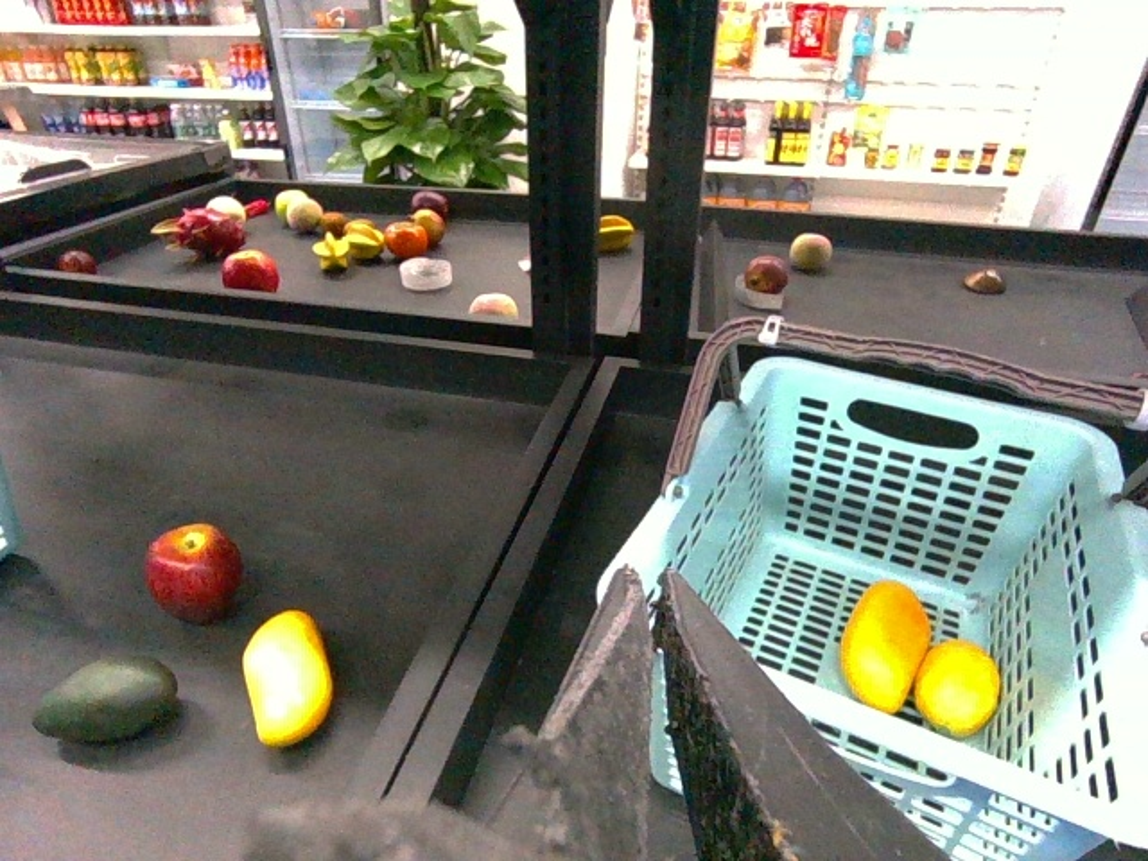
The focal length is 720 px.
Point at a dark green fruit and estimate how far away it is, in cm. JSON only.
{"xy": [108, 698], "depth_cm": 51.5}
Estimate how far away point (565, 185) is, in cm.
84.3
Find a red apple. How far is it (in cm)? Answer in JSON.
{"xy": [192, 571], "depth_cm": 59.6}
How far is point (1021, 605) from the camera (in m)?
0.561
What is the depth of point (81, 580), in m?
0.674
